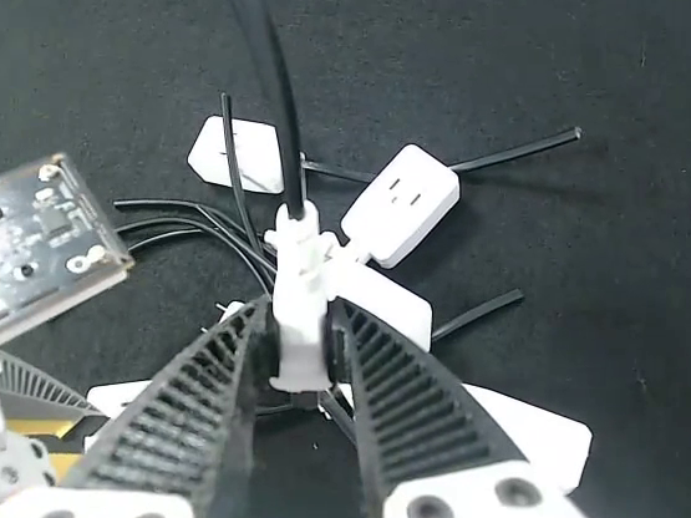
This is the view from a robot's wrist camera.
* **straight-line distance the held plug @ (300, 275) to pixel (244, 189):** 163 mm
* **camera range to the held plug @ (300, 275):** 127 mm
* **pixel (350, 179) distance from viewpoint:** 271 mm
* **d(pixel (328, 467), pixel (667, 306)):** 143 mm
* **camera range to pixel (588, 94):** 259 mm
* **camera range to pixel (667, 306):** 216 mm
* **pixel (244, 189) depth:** 280 mm
